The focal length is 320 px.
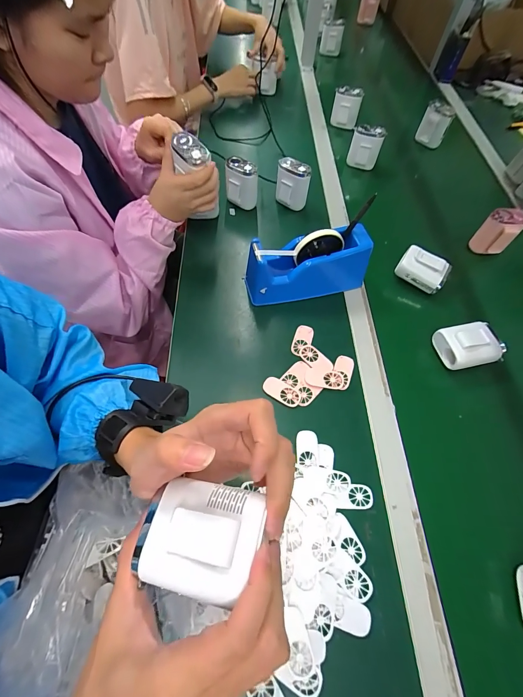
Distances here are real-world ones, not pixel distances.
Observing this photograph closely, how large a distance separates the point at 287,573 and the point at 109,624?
8.11 inches

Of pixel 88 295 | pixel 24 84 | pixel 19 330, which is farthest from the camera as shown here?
pixel 88 295

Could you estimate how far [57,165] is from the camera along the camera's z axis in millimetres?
474

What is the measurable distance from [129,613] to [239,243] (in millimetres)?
589

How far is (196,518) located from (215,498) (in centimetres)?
1.7

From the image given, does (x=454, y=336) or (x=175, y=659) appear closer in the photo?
(x=175, y=659)

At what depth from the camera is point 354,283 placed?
573 mm

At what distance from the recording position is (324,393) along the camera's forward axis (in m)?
0.479

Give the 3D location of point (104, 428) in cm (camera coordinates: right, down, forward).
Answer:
(-14.4, 7.3, 29.2)

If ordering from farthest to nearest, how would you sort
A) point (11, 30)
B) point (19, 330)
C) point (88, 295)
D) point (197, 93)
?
point (197, 93) > point (88, 295) > point (11, 30) > point (19, 330)

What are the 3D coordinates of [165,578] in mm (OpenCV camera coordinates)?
(-61, 145, 201)

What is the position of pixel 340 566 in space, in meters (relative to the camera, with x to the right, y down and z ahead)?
(0.091, 0.252, 0.369)

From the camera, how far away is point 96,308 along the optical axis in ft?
1.790

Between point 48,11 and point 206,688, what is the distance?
587 mm

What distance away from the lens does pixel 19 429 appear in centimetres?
25.3

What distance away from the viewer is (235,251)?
629 mm

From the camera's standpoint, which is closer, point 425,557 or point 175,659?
point 175,659

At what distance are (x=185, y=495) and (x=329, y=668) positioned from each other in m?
0.275

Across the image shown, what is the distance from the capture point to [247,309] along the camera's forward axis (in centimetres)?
55.1

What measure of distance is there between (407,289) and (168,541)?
59.3 centimetres

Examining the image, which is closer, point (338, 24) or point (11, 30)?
point (11, 30)

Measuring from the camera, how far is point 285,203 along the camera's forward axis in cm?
68.3

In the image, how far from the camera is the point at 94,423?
11.98 inches
